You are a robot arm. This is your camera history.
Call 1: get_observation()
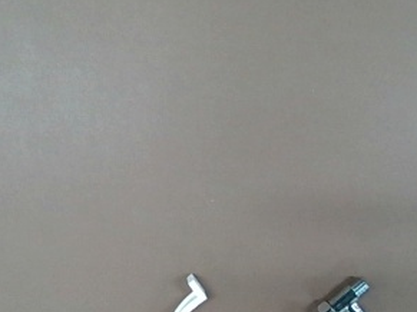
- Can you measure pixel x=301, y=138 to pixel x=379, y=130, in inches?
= 3.2
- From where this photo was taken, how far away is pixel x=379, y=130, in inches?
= 23.4
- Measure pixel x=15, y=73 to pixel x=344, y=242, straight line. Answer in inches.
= 15.3
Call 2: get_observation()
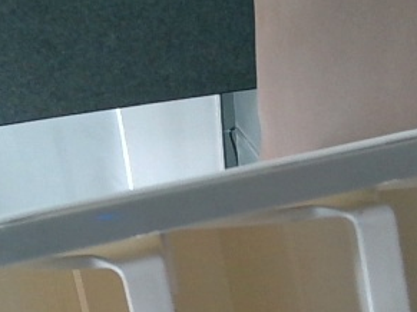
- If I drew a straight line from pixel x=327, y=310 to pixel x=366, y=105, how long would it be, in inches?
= 8.2
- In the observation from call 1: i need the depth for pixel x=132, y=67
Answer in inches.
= 23.1
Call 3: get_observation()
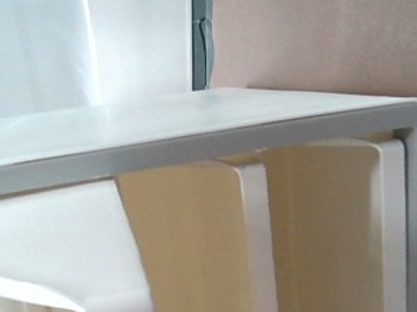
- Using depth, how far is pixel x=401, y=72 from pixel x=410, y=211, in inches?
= 3.0
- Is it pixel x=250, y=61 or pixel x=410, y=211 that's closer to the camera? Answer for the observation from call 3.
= pixel x=410, y=211
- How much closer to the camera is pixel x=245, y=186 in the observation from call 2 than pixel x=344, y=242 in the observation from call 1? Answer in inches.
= 17.6
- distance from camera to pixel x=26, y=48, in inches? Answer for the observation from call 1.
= 23.0
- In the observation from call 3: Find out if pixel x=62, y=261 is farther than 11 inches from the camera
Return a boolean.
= false
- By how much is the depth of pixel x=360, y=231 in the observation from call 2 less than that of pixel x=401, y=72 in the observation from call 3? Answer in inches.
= 5.4
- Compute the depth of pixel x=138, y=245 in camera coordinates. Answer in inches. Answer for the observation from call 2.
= 5.9
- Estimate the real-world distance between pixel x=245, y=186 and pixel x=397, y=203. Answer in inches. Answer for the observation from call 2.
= 2.0
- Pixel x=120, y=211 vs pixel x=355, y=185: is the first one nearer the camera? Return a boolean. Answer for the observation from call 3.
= true
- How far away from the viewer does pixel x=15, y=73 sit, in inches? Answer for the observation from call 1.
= 23.0
